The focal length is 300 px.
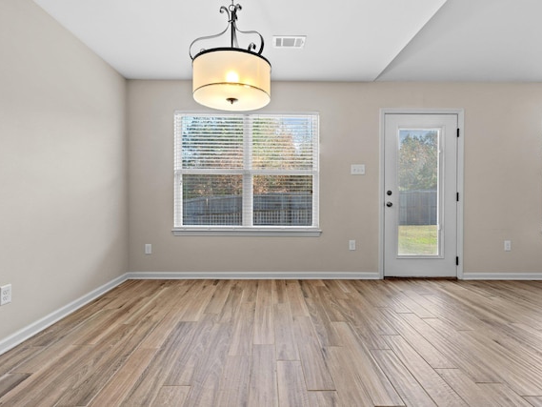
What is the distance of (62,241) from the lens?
261 cm

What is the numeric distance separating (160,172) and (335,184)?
222cm

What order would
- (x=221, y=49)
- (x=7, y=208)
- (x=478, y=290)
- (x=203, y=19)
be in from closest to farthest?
(x=221, y=49), (x=7, y=208), (x=203, y=19), (x=478, y=290)

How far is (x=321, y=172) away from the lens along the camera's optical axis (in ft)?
12.6

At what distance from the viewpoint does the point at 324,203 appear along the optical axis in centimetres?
384

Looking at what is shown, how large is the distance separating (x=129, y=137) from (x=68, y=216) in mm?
1458

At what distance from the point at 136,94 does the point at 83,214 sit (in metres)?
1.71

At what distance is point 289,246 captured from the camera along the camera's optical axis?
3850 millimetres

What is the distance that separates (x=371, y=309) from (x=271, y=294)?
1023mm

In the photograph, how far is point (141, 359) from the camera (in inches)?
75.2

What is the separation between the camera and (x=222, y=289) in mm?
3392

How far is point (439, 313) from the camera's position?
2.74m

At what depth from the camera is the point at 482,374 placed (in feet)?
5.79

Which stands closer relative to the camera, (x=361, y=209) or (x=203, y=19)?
(x=203, y=19)

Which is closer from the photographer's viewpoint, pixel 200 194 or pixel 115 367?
pixel 115 367

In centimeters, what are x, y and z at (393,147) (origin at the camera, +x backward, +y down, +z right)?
(-385, -72, 157)

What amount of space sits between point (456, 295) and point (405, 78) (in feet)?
8.51

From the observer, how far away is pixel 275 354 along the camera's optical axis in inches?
77.7

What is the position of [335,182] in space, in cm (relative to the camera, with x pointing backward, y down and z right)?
(-384, -27, 82)

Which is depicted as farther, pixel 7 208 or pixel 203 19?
pixel 203 19

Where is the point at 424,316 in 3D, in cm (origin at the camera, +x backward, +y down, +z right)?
(-264, 99, 134)

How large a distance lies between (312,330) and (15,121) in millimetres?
2618

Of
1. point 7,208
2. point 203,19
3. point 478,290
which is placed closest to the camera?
point 7,208
